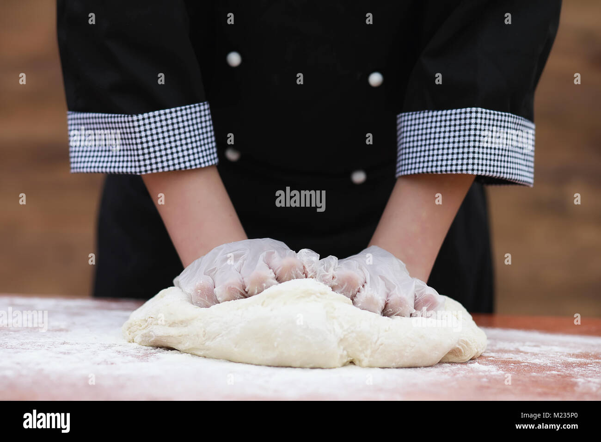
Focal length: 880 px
Prompt: Okay, and how long is the checkered cuff located at 142,140? Answer in a sentence.
Response: It comes to about 156 mm.

Prompt: how far is it the white bread dough located at 303,330 to the checkered cuff located at 142,140
Answer in a sentence.
Response: My estimate is 279 mm.

Prompt: How long do you think the white bread dough is? Tell me briefly.
Response: 342 mm.

